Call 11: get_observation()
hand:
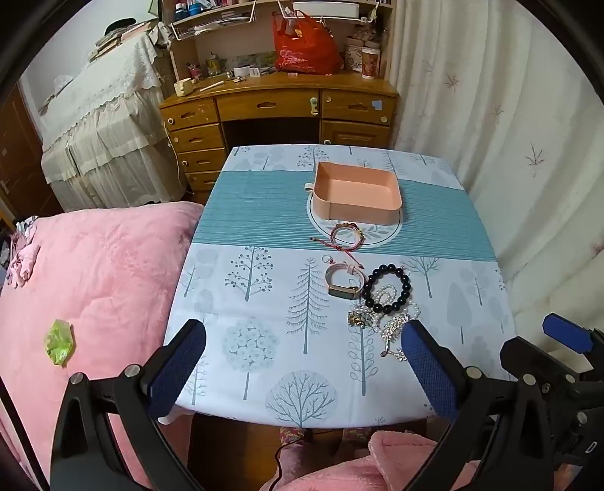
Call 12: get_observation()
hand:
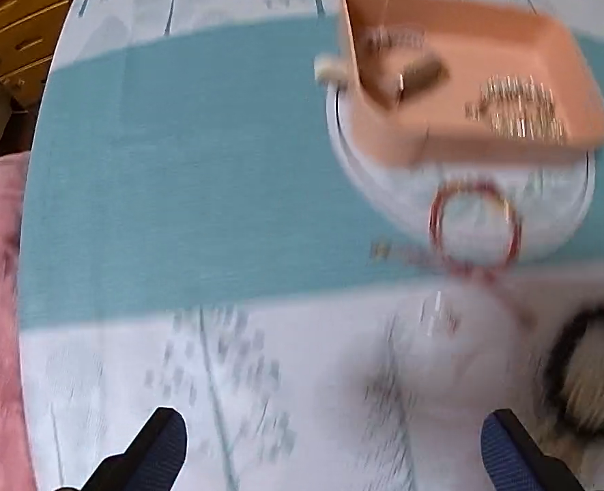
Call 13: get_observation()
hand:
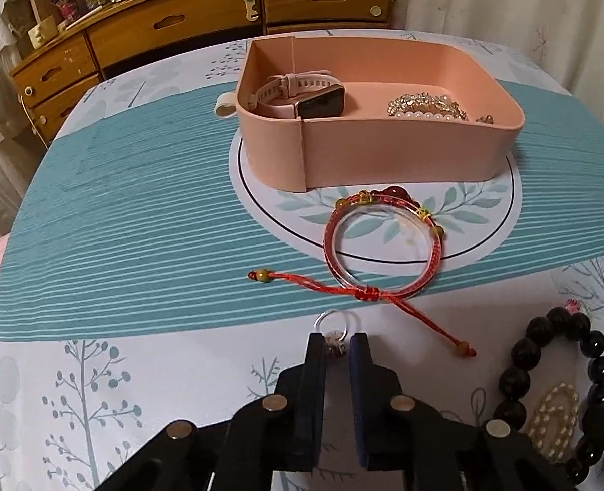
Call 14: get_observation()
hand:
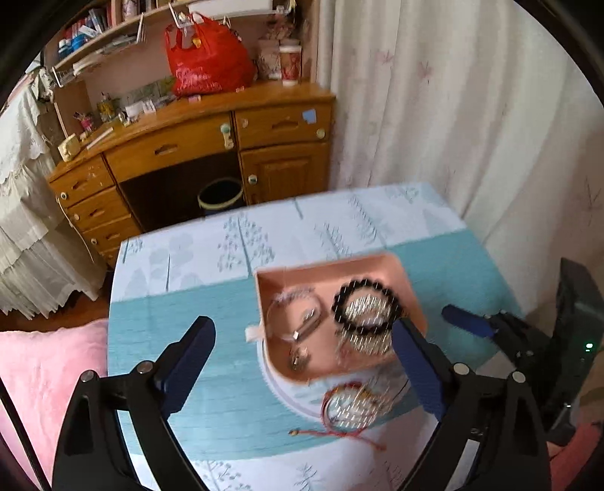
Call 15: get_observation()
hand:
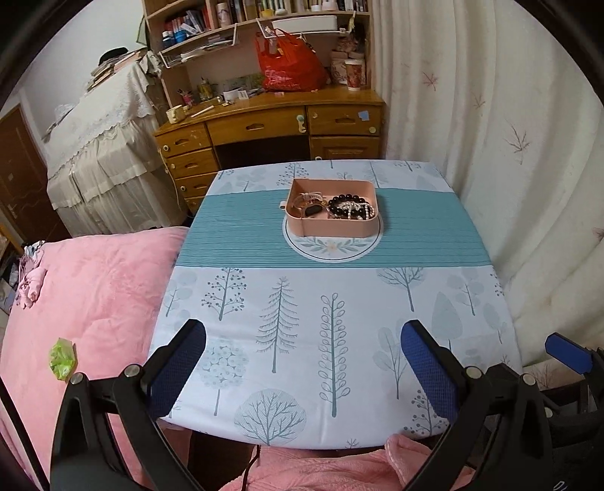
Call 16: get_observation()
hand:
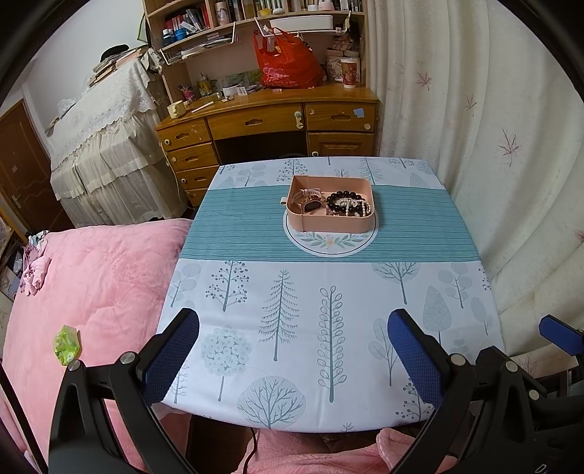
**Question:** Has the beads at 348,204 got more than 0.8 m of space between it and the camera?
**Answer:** No

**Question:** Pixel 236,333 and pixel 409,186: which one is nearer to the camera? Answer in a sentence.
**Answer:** Between pixel 236,333 and pixel 409,186, the lens is nearest to pixel 236,333.

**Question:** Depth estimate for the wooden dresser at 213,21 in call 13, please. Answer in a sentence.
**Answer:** The distance between the lens and the wooden dresser at 213,21 in call 13 is 0.626 m.

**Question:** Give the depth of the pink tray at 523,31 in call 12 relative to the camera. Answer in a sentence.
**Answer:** The depth at the pink tray at 523,31 in call 12 is 0.272 m.

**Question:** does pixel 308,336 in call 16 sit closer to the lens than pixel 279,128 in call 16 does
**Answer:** Yes

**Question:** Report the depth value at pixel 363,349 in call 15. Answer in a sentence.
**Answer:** Seen from the camera, pixel 363,349 in call 15 lies at a depth of 0.309 m.

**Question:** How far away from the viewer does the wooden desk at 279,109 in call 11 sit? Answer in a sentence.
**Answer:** Along the camera's viewing axis, the wooden desk at 279,109 in call 11 is 0.913 m out.

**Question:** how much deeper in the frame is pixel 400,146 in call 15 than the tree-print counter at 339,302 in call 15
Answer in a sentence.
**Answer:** The additional distance from the camera to pixel 400,146 in call 15, beyond the tree-print counter at 339,302 in call 15, is 0.398 m.

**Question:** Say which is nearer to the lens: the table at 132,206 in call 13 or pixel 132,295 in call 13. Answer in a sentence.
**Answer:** Comparing how far the table at 132,206 in call 13 and pixel 132,295 in call 13 are from the camera, the nearer is pixel 132,295 in call 13.

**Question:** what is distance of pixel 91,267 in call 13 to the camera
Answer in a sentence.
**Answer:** In camera coordinates, pixel 91,267 in call 13 has a depth of 0.159 m.

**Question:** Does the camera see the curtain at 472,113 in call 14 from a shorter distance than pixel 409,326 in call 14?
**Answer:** No

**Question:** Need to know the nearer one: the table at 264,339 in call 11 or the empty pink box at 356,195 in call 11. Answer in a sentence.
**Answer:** Of the two, the table at 264,339 in call 11 and the empty pink box at 356,195 in call 11, the one nearest the camera is the table.

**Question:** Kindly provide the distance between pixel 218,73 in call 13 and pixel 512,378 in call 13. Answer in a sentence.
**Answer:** Taking depth into account, pixel 218,73 in call 13 and pixel 512,378 in call 13 are 0.339 m apart.

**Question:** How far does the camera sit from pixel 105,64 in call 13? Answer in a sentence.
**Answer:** Pixel 105,64 in call 13 lies at roughly 0.646 m from the camera.

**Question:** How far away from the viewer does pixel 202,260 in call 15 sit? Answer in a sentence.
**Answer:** Relative to the camera, pixel 202,260 in call 15 sits at a depth of 0.443 m.

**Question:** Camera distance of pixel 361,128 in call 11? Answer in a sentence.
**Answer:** The camera sees pixel 361,128 in call 11 at a depth of 0.955 m.

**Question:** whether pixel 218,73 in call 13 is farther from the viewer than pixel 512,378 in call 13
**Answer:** Yes

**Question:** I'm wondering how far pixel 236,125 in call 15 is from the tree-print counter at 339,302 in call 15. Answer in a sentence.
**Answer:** The segment joining the tree-print counter at 339,302 in call 15 and pixel 236,125 in call 15 has a length of 0.981 m.

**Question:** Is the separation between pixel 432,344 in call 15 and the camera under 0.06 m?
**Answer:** No

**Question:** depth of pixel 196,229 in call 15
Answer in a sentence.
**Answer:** The distance between the camera and pixel 196,229 in call 15 comes out to 0.505 m.

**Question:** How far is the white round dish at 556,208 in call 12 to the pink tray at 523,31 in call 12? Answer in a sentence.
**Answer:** A string stretched from the white round dish at 556,208 in call 12 to the pink tray at 523,31 in call 12 would measure 0.151 m.

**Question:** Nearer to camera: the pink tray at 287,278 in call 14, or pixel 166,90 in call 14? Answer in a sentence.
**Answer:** Of the pink tray at 287,278 in call 14 and pixel 166,90 in call 14, the lower depth value goes to the pink tray at 287,278 in call 14.

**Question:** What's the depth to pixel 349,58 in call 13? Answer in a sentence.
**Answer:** The z-distance from the camera to pixel 349,58 in call 13 is 0.218 m.

